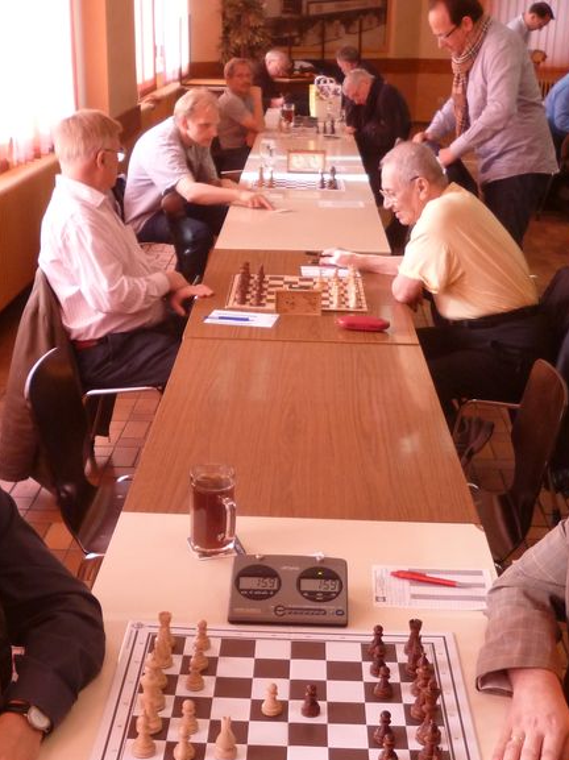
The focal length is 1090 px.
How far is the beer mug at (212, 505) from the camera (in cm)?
199.6
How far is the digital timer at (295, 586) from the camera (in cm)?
182.0
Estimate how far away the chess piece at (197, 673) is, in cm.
165.4
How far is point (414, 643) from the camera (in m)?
1.696
